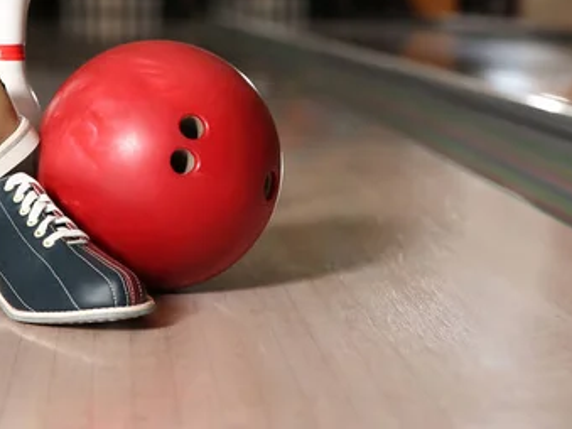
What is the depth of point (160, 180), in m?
1.78
